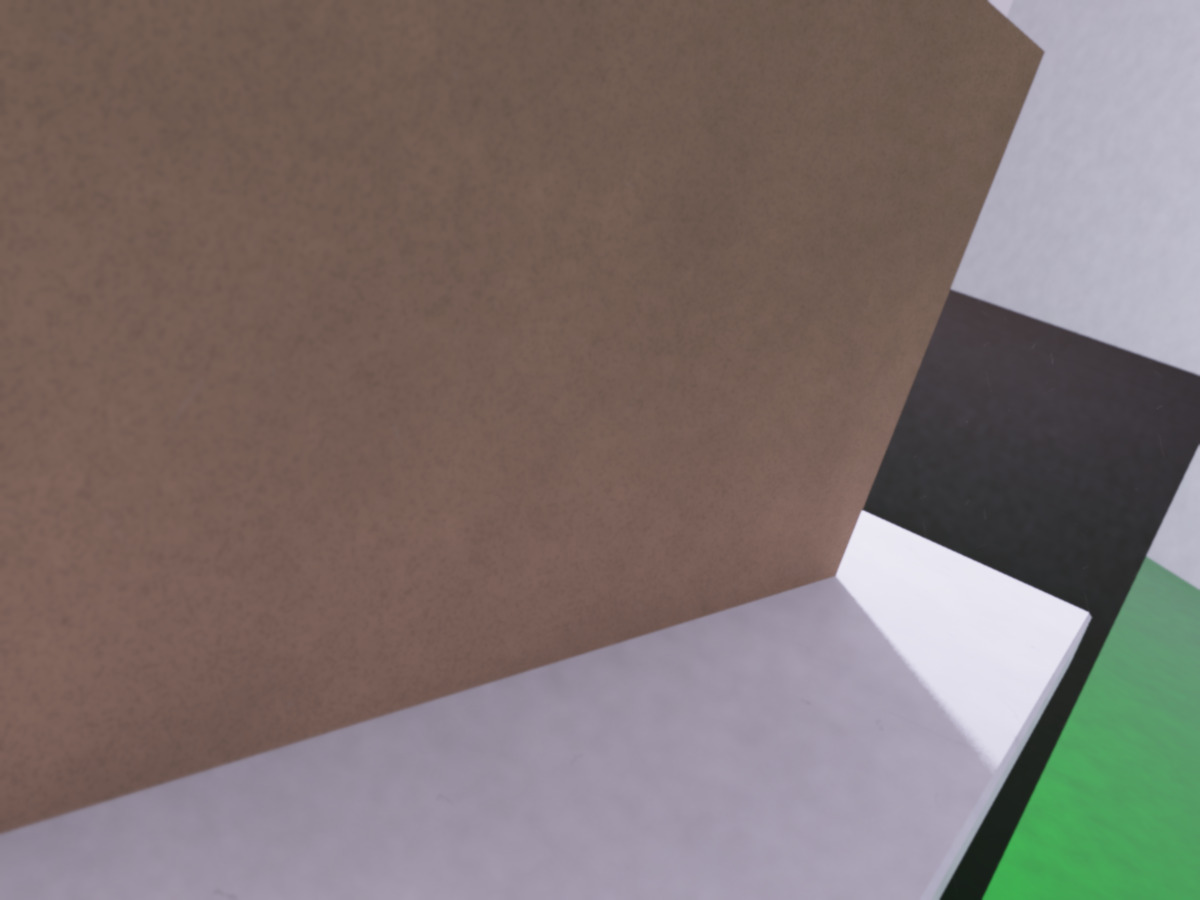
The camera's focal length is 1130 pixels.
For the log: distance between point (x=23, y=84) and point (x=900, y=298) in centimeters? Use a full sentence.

The vector from point (x=23, y=84) to point (x=900, y=298) has a length of 32.0 centimeters.

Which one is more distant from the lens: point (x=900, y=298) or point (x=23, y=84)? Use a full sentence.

Of the two, point (x=900, y=298) and point (x=23, y=84), the farther is point (x=900, y=298).

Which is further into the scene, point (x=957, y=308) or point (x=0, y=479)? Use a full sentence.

Checking point (x=957, y=308) against point (x=0, y=479), the farther from the camera turns out to be point (x=957, y=308).

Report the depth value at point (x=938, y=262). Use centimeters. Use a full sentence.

The photo places point (x=938, y=262) at a depth of 42.6 centimeters.

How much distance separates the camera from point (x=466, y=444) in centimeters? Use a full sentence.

The distance between the lens and point (x=466, y=444) is 25.4 centimeters.

